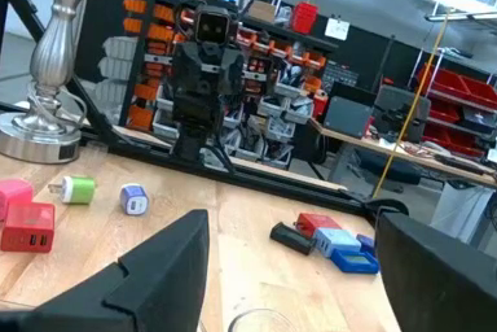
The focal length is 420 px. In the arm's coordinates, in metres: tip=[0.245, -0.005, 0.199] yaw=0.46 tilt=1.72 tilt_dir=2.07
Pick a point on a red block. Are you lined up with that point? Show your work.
Red block: at (31, 217)
Spot straight below the gripper: below the image
Gap right in the image ≈ -0.182 m
Gap up in the image ≈ 0.273 m
Image right, in the arm's axes = (cos(yaw), sin(yaw)) = (cos(0.46), sin(0.46)) = (0.896, 0.444)
Image up, in the arm's axes = (-sin(yaw), cos(yaw)) = (-0.444, 0.896)
Move = gap right × image right + gap up × image up = -0.182 × (0.896, 0.444) + 0.273 × (-0.444, 0.896) = (-0.284, 0.164) m
New position = tip + move = (0.245, -0.005) + (-0.284, 0.164) = (-0.039, 0.159) m
Distance to move = √((-0.284)² + 0.164²) = 0.328 m
Lined up (within 0.02 m)? 0.328 ≥ 0.02, so no
